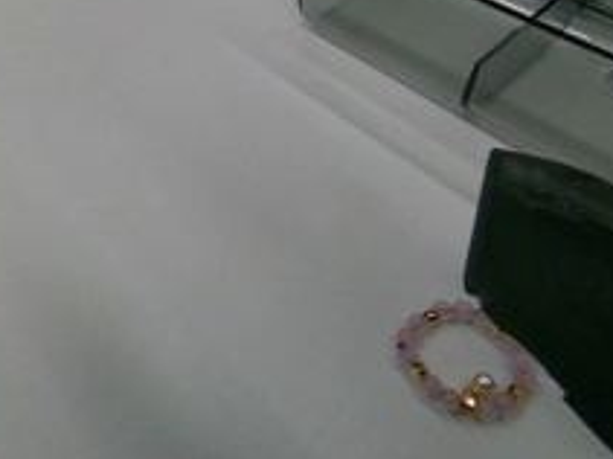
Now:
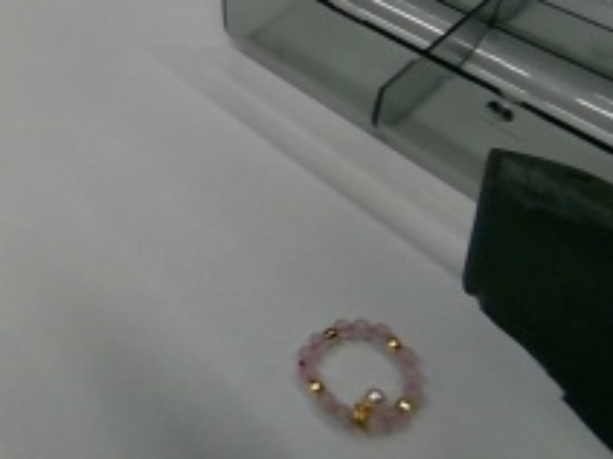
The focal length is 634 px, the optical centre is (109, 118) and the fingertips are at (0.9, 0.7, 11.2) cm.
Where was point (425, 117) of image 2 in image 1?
[515, 98]
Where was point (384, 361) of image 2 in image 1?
[490, 346]
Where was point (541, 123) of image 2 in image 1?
out of view
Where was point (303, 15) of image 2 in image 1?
out of view
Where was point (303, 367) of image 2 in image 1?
[403, 350]
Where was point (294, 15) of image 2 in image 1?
out of view
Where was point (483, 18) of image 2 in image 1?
out of view
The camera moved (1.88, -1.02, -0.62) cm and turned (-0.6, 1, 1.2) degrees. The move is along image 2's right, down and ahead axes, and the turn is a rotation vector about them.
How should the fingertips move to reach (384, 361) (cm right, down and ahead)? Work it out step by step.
In image 1: (490, 346)
Lens distortion: small
Without the rotation = (490, 346) rotated by (0.6, -1, -1.2) degrees = (478, 328)
Shift in x = 478 - 384 = 94 px
Pixels from centre = 478 - 109 = 369 px
Depth = (focal length · move right - pixels from centre · move ahead) / shift = (634 · 1.88 - 369 · (-0.62)) / 94 = (1191.92 - (-228.78)) / 94 = 1420.7 / 94 = 15.1 cm
Right of the camera = (x - centre x) · depth / focal length = (384 - 109) · 15.1 / 634 = 6.5 cm
Down from the camera = (y - centre y) · depth / focal length = (361 - 118) · 15.1 / 634 = 5.8 cm
From the fingertips = (right, down, depth) - fingertips = (6.5, 5.8, 15.1) - (0.9, 0.7, 11.2) = (5.6, 5.1, 3.9) cm
Between the fingers? no
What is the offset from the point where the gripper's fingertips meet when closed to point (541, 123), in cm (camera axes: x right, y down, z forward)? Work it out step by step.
In image 1: out of view, so can't triangulate
Depth by eye ≈ 13.8 cm
Right of the camera = (x - centre x) · depth / focal length = (541 - 109) · 13.8 / 634 = 9.4 cm
Down from the camera = (y - centre y) · depth / focal length = (123 - 118) · 13.8 / 634 = 0.1 cm
From the fingertips = (right, down, depth) - fingertips = (9.4, 0.1, 13.8) - (0.9, 0.7, 11.2) = (8.5, -0.6, 2.6) cm
Between the fingers? no
